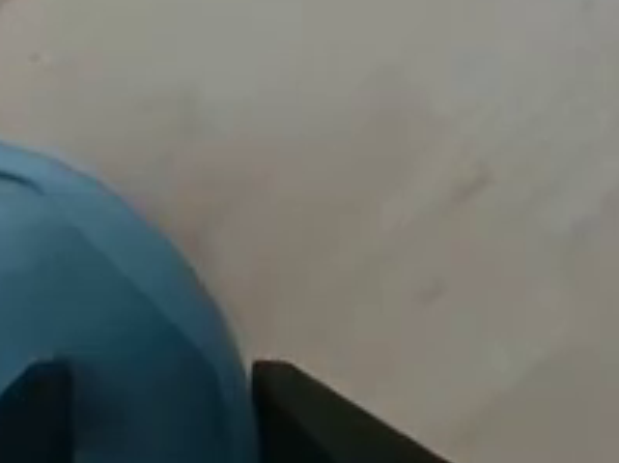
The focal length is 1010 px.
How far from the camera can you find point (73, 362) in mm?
110

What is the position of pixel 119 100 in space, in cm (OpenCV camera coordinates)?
(-2.9, -2.0, 15.4)

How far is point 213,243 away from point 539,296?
0.049 metres

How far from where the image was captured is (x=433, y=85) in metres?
0.160

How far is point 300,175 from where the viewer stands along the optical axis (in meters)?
0.158

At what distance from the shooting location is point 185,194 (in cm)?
15.5

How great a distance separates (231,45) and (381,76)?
0.023 meters

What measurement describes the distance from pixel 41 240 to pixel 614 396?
9.5cm

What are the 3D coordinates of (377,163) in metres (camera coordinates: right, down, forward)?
(0.009, -0.010, 0.159)

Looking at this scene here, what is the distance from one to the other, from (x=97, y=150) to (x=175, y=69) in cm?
1.7

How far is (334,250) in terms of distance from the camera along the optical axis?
0.521ft

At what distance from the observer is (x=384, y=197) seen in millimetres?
160

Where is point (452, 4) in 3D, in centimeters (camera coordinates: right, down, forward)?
(2.0, -3.4, 16.0)

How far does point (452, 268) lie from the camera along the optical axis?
0.161 m

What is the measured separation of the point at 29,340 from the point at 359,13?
3.01 inches

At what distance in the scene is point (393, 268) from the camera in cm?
16.0

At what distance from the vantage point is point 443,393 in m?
0.161

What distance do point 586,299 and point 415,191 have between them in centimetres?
3.0
